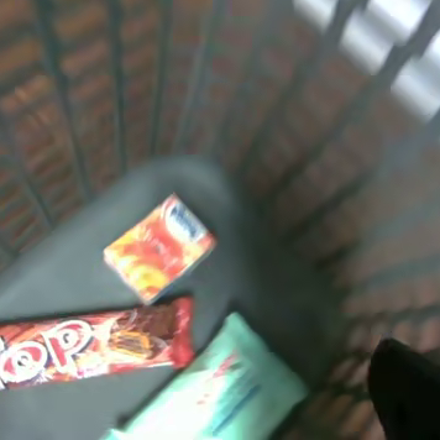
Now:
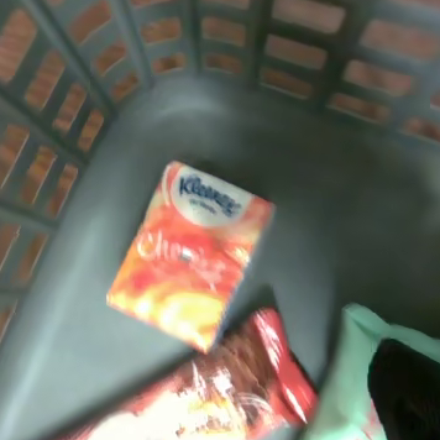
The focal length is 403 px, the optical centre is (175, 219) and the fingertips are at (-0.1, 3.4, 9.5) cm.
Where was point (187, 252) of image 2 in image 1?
[160, 246]
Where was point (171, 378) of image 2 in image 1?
[118, 313]
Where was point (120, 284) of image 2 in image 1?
[115, 246]
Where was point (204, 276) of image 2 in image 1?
[164, 262]
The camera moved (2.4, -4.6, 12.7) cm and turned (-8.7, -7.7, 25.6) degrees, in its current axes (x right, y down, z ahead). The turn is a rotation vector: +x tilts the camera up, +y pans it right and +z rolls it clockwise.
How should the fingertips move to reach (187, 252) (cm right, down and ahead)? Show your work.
In image 1: (160, 246)
Lens distortion: small
Corrected for the turn = (160, 246) rotated by (8.7, 7.7, -25.6) degrees = (212, 178)
Shift in y = 178 - 252 = -74 px
Pixels from centre = 178 - 219 = -41 px
Depth = (focal length * move down - pixels from centre * move ahead) / shift = (403 * (-4.6) - (-41) * 12.7) / (-74) = (-1853.8 - (-520.7)) / (-74) = -1333.1 / (-74) = 18.0 cm
Right of the camera = (x - centre x) * depth / focal length = (187 - 175) * 18.0 / 403 = 0.5 cm
Down from the camera = (y - centre y) * depth / focal length = (252 - 219) * 18.0 / 403 = 1.5 cm
Offset = (right, down, depth) - fingertips = (0.5, 1.5, 18.0) - (-0.1, 3.4, 9.5) = (0.6, -1.9, 8.5) cm
Would closing now pinch that exact spot? no
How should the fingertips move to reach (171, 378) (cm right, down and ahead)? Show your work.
In image 1: (118, 313)
Lens distortion: small
Corrected for the turn = (118, 313) rotated by (8.7, 7.7, -25.6) degrees = (203, 255)
Shift in y = 255 - 378 = -123 px
Pixels from centre = 255 - 219 = 36 px
Depth = (focal length * move down - pixels from centre * move ahead) / shift = (403 * (-4.6) - 36 * 12.7) / (-123) = (-1853.8 - 457.2) / (-123) = -2311 / (-123) = 18.8 cm
Right of the camera = (x - centre x) * depth / focal length = (171 - 175) * 18.8 / 403 = -0.2 cm
Down from the camera = (y - centre y) * depth / focal length = (378 - 219) * 18.8 / 403 = 7.4 cm
Offset = (right, down, depth) - fingertips = (-0.2, 7.4, 18.8) - (-0.1, 3.4, 9.5) = (-0.1, 4.0, 9.3) cm
Would closing now pinch that exact spot? no
